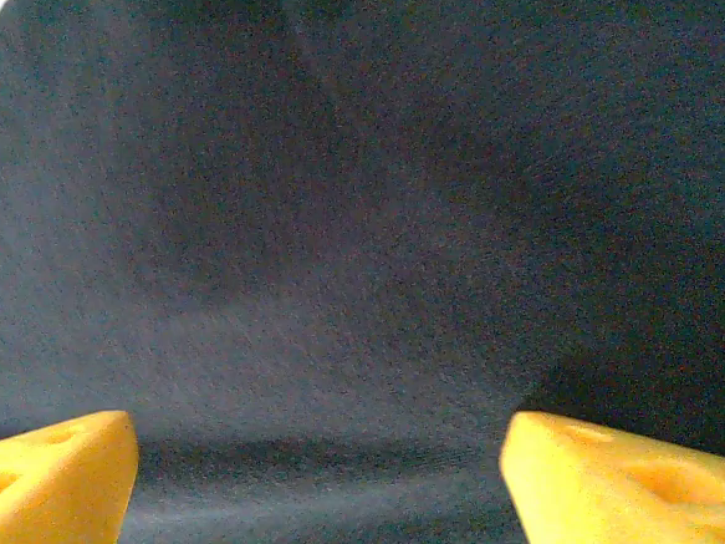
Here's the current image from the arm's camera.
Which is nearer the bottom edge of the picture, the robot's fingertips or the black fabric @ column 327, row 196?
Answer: The robot's fingertips.
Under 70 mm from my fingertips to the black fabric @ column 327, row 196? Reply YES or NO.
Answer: YES.
